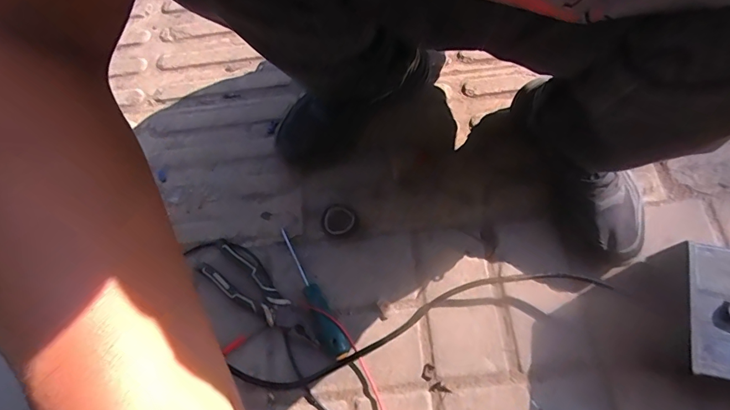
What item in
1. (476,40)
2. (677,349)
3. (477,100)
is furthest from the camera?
(477,100)

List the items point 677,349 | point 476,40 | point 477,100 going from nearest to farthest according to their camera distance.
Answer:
point 476,40, point 677,349, point 477,100

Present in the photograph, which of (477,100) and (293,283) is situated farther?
(477,100)

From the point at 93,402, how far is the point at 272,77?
24.44 inches

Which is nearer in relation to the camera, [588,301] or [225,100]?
[588,301]

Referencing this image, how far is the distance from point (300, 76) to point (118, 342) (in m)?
0.317

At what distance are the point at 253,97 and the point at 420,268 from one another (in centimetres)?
37.6

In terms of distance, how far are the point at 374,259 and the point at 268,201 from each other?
17.6 centimetres

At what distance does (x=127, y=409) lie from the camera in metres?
0.127

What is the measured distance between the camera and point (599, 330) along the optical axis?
0.516 m

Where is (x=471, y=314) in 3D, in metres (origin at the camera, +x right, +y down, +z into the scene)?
(0.136, 0.139, 0.538)

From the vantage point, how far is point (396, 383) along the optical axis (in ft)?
1.685

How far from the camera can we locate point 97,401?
0.417 ft

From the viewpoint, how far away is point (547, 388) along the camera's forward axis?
0.504 m

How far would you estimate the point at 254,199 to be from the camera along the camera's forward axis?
0.613 m

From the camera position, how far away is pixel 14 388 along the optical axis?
54.3 cm

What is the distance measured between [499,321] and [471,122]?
29.2 centimetres

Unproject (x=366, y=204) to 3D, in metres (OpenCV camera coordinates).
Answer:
(0.001, -0.001, 0.593)

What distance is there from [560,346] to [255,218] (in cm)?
43.3

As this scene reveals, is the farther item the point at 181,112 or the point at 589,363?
the point at 181,112

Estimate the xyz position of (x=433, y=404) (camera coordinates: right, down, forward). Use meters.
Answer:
(0.081, 0.237, 0.502)

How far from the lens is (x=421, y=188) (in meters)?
0.601

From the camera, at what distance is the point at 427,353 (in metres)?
0.525
